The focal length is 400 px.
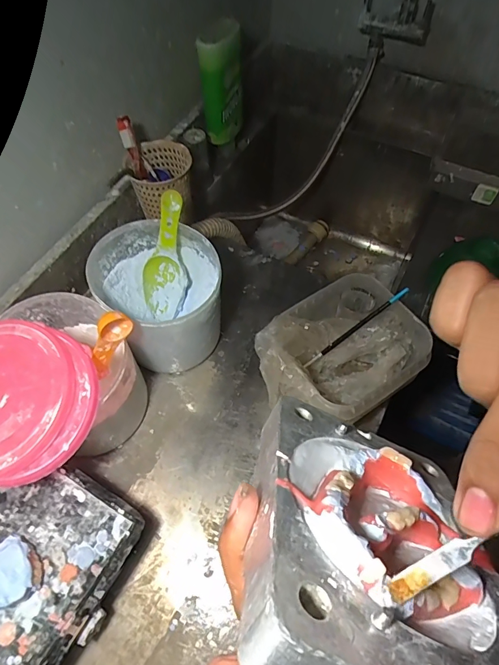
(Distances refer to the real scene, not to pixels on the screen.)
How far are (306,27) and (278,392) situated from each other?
0.79 m

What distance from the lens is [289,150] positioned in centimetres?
94.0

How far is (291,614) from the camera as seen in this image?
118mm

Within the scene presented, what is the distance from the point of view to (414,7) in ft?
2.37

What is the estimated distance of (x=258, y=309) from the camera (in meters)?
0.64

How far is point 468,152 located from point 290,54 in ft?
1.46

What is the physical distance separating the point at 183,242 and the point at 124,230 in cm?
7.7

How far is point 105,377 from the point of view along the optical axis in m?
0.50

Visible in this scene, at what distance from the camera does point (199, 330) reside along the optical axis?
508mm

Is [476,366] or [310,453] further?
[310,453]

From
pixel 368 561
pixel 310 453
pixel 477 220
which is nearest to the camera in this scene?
pixel 368 561

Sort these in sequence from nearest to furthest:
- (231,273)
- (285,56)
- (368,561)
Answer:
(368,561)
(231,273)
(285,56)

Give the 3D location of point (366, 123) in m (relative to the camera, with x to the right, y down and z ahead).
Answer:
(0.262, -0.469, 0.903)

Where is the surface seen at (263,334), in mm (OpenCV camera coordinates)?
(17, 2, 481)

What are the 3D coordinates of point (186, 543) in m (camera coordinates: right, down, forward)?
(-0.075, 0.251, 0.479)

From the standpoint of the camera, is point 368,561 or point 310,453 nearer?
point 368,561

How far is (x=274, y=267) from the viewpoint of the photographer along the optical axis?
2.235 feet

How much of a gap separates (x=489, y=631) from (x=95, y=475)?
469 mm

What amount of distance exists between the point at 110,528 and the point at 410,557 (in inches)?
13.14

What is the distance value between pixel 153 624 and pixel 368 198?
0.93m

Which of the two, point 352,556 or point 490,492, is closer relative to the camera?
point 490,492

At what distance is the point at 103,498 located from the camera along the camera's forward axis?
0.42 m

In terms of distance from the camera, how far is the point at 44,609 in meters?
0.37
